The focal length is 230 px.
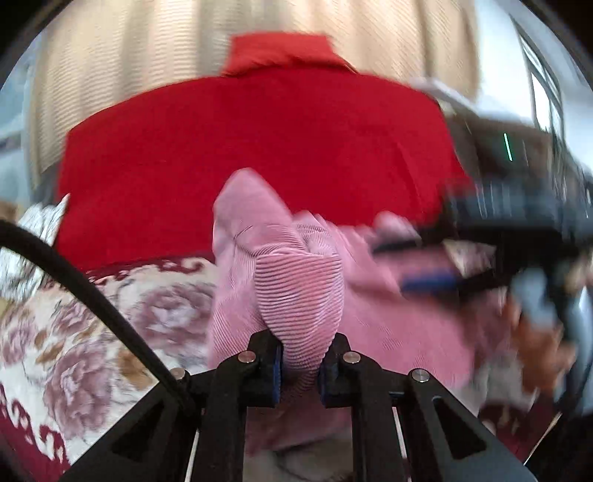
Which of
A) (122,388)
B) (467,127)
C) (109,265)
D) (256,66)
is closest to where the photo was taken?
(122,388)

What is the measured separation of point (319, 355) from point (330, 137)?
0.543 meters

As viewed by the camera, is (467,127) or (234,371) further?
(467,127)

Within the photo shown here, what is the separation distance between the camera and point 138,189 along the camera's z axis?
43.0 cm

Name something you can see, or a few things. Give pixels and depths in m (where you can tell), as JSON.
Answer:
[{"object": "pink ribbed corduroy garment", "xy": [297, 281], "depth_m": 0.098}, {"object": "big red pillow", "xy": [259, 148], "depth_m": 0.485}, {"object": "floral bedspread", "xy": [73, 333]}]

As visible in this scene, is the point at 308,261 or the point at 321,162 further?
the point at 321,162

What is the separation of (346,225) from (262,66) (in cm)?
53.9

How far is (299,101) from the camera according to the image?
0.509m

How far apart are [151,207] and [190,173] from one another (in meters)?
0.118

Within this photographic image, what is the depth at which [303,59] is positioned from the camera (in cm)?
49.9

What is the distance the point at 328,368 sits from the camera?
0.079 m

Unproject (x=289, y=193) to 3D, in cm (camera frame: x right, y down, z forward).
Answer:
(-1.3, -13.2, 47.6)

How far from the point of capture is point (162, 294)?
0.271 m

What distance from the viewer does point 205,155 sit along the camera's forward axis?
1.524 ft

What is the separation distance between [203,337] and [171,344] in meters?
0.037

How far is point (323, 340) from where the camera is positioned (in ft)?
0.300

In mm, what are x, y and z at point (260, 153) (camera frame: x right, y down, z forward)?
(-81, -234, 484)

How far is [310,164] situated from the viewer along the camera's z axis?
0.493 m
